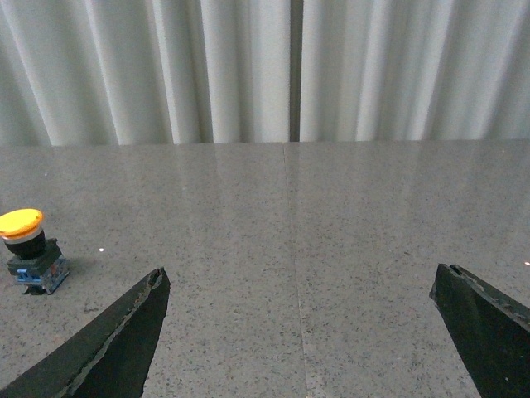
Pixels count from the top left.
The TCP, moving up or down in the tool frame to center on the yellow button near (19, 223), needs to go 9.1 centimetres down.
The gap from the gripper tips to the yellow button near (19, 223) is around 29.5 centimetres.
